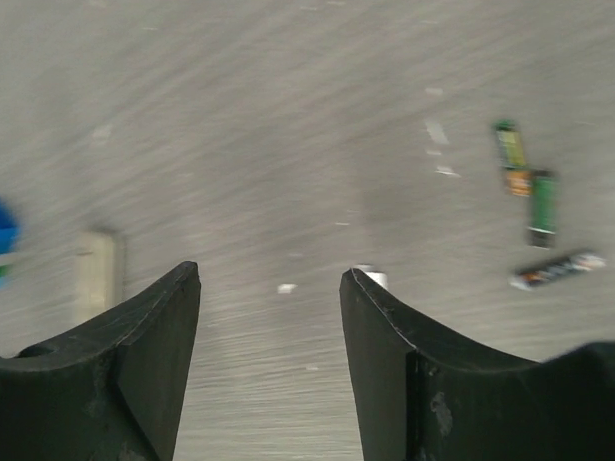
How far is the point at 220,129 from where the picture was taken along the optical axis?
34.6cm

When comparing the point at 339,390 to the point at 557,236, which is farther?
the point at 339,390

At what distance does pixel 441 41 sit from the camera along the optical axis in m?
0.267

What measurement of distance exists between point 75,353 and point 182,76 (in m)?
0.332

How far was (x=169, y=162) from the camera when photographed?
37.4cm

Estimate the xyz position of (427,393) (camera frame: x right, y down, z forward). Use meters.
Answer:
(0.019, 0.025, 0.069)

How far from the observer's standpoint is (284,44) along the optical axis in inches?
12.35

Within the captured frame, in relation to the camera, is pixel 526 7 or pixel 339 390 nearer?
pixel 526 7

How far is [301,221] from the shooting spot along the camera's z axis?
322mm

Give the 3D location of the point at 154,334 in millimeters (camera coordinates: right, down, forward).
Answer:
(-34, 23, 95)

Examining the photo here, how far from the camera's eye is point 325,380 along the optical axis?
0.325 m

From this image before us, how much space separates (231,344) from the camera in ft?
1.189

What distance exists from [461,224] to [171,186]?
24.1cm

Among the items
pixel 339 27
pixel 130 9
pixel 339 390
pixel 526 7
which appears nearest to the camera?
pixel 526 7

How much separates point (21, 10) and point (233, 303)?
1.340ft

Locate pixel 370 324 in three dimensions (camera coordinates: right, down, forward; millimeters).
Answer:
(15, 23, 107)

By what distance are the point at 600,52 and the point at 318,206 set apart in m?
0.182

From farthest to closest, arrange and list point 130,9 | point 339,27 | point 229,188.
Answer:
point 130,9 → point 229,188 → point 339,27

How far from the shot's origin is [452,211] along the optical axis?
0.899 ft

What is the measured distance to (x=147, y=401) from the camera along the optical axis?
0.090 meters

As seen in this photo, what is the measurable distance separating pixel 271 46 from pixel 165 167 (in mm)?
141

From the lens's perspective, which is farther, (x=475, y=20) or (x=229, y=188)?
(x=229, y=188)

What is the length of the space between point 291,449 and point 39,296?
13.66 inches
